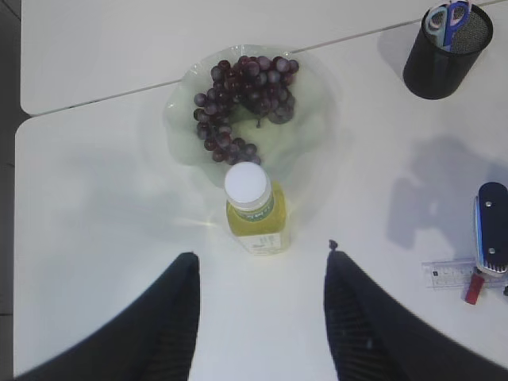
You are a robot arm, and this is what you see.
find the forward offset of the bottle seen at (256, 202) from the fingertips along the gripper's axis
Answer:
Roughly 8.1 inches ahead of the tips.
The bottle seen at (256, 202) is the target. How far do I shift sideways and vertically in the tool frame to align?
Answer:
You'd move 0.1 inches left and 2.7 inches down.
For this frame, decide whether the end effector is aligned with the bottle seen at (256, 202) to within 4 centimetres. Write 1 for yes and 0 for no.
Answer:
0
